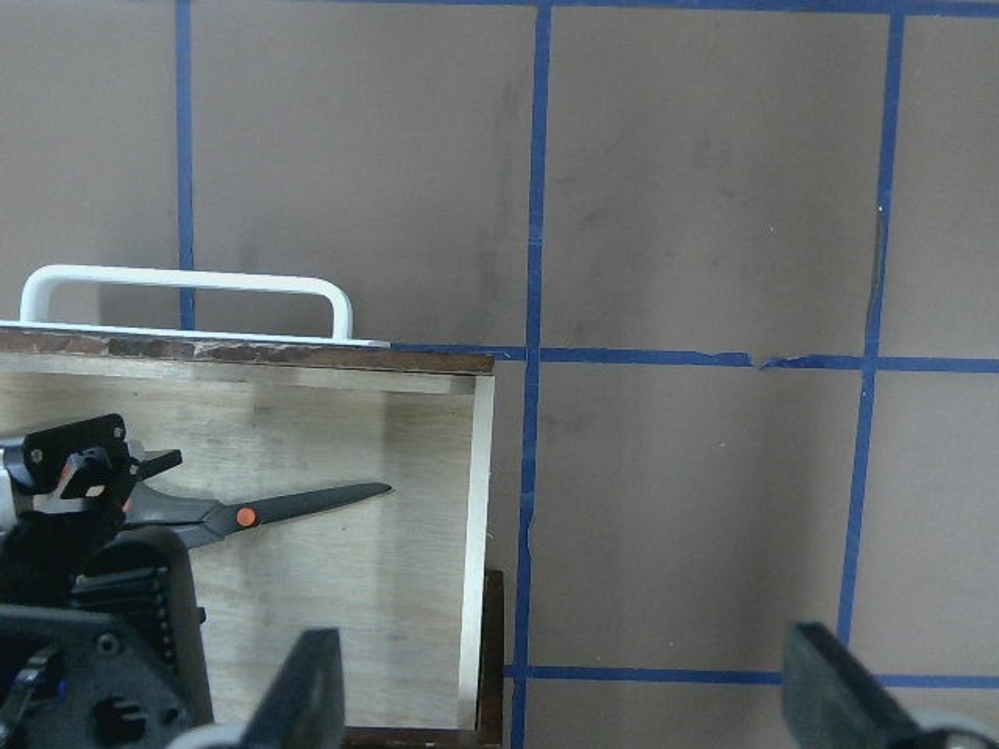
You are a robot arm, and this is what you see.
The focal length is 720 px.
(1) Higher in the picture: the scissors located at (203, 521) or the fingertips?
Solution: The scissors located at (203, 521).
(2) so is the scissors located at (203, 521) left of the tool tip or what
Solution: Yes.
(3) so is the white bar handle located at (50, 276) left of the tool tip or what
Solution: Yes.
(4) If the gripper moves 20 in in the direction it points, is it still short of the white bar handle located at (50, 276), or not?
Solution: No.
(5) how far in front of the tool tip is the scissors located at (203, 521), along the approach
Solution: 22.5 cm.
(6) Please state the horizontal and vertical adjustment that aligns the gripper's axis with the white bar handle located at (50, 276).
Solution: Left by 24.2 cm, up by 8.9 cm.
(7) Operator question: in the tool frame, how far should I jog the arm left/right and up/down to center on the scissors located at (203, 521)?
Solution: Left by 17.3 cm, down by 4.2 cm.
